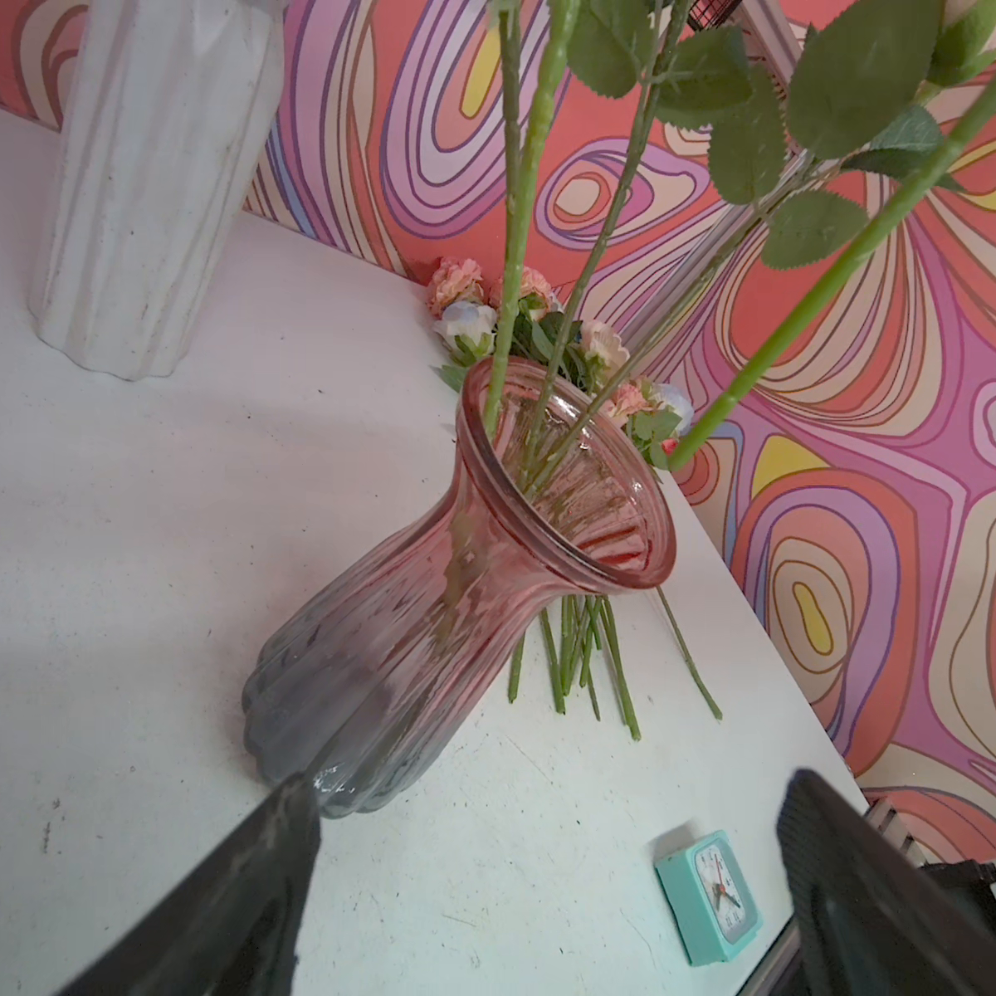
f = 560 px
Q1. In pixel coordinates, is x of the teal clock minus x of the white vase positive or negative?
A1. Positive

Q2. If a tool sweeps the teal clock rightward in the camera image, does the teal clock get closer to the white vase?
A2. No

